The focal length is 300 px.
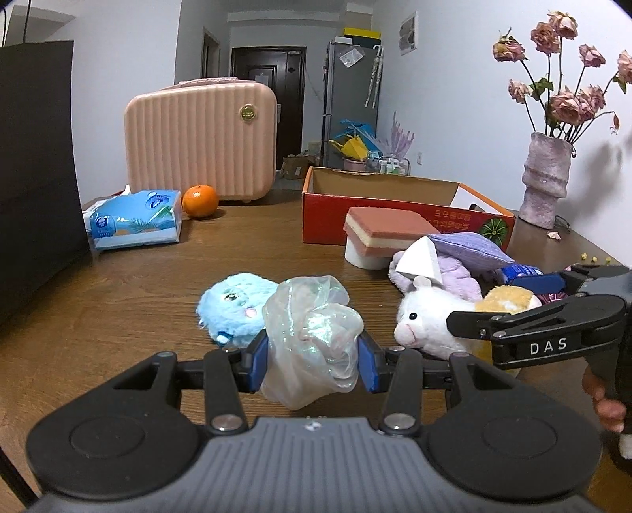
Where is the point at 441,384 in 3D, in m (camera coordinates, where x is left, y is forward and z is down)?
(-0.045, 0.092, 0.043)

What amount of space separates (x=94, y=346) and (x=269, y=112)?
0.454 metres

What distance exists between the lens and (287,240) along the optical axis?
0.410 m

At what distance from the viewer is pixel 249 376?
9.7 centimetres

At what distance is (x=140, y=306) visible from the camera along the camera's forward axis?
0.256 m

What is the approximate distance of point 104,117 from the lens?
2.066 m

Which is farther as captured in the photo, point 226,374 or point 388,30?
point 388,30

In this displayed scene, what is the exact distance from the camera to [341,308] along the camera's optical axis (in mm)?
132

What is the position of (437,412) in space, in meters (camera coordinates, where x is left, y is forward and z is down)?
(-0.085, 0.173, 0.102)

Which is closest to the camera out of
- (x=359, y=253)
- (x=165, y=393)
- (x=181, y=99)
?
(x=165, y=393)

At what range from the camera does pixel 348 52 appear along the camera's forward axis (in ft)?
7.937

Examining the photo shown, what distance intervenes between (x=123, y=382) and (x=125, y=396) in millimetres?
14

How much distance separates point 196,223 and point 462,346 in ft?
1.388

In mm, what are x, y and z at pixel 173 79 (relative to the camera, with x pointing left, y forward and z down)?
(1260, 2043, -1649)

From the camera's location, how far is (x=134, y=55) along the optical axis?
183.4 centimetres

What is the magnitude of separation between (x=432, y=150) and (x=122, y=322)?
1.856 m

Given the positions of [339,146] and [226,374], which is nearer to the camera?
[226,374]

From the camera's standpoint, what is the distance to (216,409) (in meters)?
0.064

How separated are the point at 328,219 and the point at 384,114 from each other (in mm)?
2652

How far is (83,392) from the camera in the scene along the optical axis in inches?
6.10

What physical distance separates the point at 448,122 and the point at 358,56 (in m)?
1.691

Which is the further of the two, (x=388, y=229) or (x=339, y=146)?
(x=339, y=146)

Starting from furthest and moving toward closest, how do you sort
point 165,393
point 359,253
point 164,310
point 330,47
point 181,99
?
point 330,47 → point 181,99 → point 359,253 → point 164,310 → point 165,393
